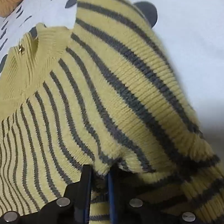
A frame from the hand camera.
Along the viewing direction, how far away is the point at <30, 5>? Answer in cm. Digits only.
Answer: 50.9
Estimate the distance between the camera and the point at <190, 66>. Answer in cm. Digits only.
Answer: 13.8
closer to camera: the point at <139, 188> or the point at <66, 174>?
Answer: point at <139, 188>
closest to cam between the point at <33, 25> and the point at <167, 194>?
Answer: point at <167, 194>
